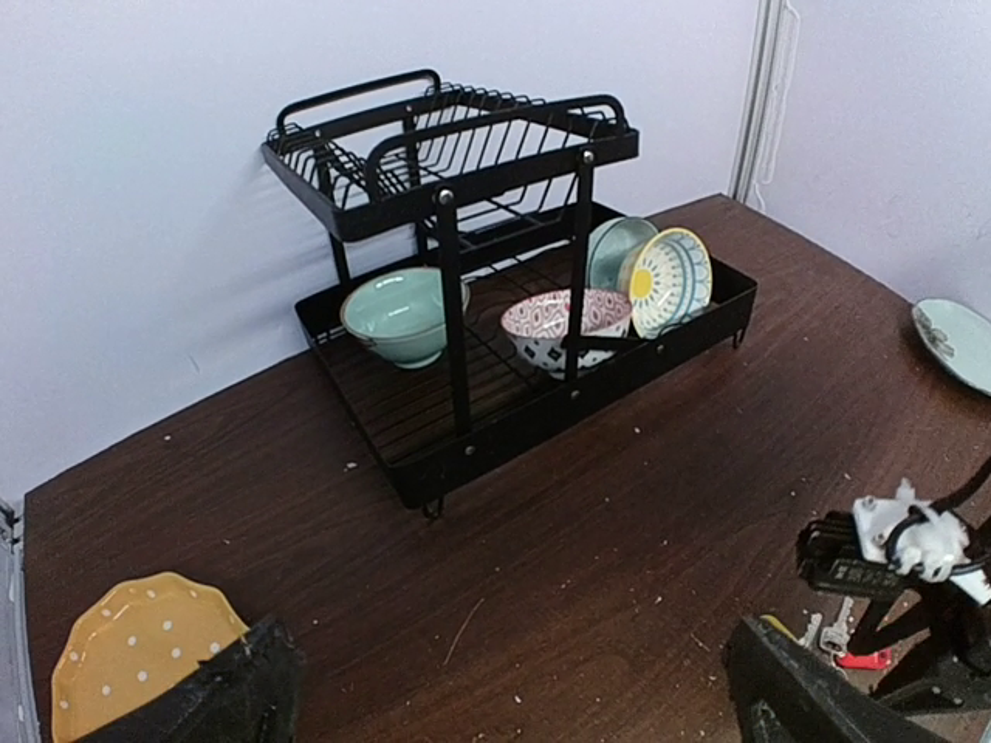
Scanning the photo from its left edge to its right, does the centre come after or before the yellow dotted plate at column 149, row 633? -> After
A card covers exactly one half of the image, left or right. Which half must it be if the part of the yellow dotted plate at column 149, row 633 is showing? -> Right
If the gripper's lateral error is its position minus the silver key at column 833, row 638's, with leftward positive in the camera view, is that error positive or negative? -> Positive
